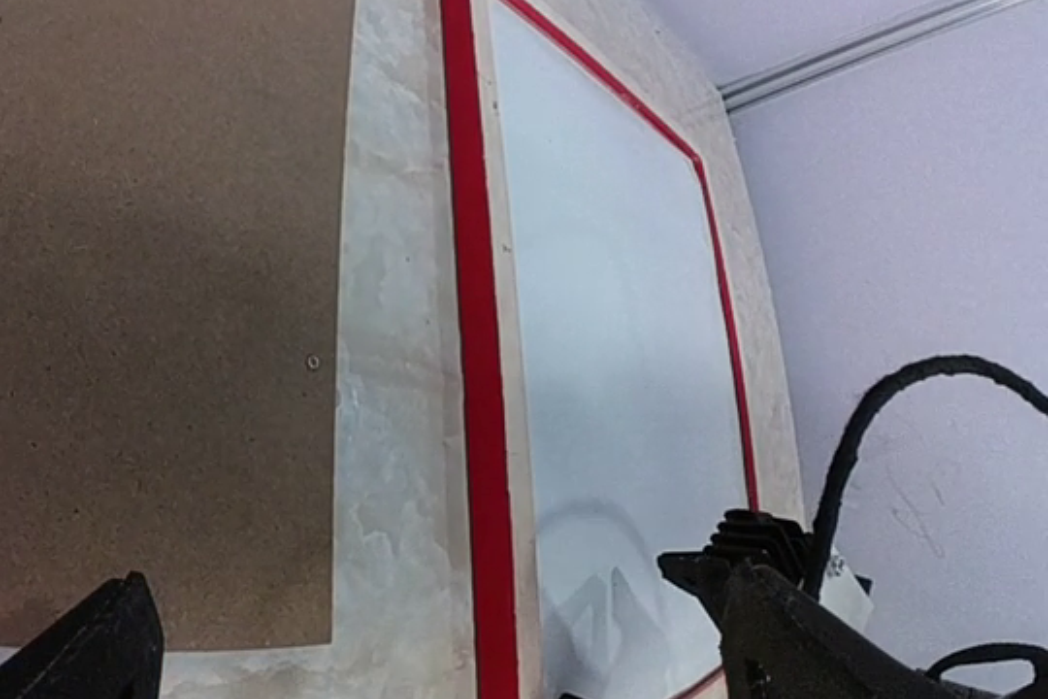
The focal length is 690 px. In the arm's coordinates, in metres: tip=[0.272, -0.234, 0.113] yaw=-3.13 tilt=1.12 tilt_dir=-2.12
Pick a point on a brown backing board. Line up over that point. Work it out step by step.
Brown backing board: pixel (80, 22)
Going straight down, the gripper lands at: (149, 585)
Offset right in the picture ≈ -0.051 m
Offset up in the picture ≈ 0.160 m
Picture right, in the arm's axes = (cos(yaw), sin(yaw)) = (cos(-3.13), sin(-3.13)) = (-1.000, -0.012)
Picture up, in the arm's axes = (-sin(yaw), cos(yaw)) = (0.012, -1.000)
Move = offset right × picture right + offset up × picture up = -0.051 × (-1.000, -0.012) + 0.160 × (0.012, -1.000) = (0.053, -0.159) m
Goal = tip + move = (0.272, -0.234) + (0.053, -0.159) = (0.325, -0.393) m
Distance to move = √(0.053² + (-0.159)²) = 0.168 m
Lined up before moving (within 0.02 m)? 0.168 ≥ 0.02, so no
